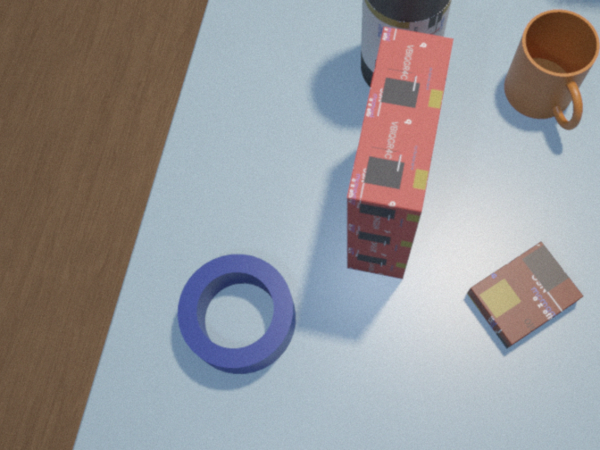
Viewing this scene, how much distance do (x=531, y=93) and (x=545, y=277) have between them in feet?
0.647

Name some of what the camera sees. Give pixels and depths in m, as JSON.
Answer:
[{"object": "box", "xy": [524, 295], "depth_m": 0.758}, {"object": "mug", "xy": [556, 53], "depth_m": 0.844}]

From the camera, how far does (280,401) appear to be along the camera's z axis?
0.766 meters

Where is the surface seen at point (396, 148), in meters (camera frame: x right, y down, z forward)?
(0.078, -0.061, 0.610)

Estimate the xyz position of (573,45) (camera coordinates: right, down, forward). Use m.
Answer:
(0.297, -0.194, 0.814)

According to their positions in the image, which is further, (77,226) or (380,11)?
(77,226)

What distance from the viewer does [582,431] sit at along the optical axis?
73.8 centimetres

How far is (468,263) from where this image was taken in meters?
0.798

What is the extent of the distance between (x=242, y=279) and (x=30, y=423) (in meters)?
0.787

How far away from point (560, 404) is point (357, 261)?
0.808 ft

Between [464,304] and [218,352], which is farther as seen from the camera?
[464,304]

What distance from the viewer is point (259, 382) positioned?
773 millimetres

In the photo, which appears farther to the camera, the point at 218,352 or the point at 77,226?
the point at 77,226

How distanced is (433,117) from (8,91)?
122.6 centimetres

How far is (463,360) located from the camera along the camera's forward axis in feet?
2.516

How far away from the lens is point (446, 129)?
84.8 cm

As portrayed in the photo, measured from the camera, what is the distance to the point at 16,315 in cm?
144.4

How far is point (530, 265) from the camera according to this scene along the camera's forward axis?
76.7 cm
